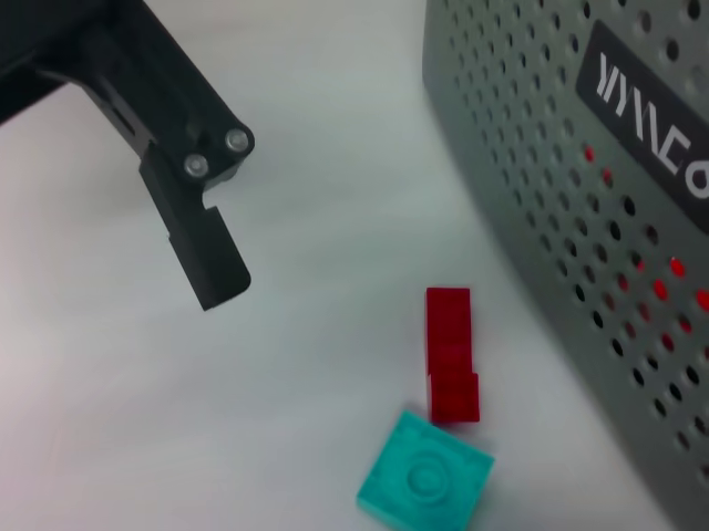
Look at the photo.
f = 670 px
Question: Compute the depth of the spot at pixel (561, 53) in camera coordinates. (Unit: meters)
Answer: Estimated at 0.183 meters.

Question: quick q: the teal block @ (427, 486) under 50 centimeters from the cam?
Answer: yes

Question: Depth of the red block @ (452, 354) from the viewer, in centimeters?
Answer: Its depth is about 22.6 centimeters.

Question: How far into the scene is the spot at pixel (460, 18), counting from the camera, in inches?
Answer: Close to 9.5 inches.

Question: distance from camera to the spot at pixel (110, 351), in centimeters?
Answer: About 23.6 centimeters from the camera.

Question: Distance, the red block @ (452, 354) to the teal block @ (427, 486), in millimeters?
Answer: Just about 45 millimeters.

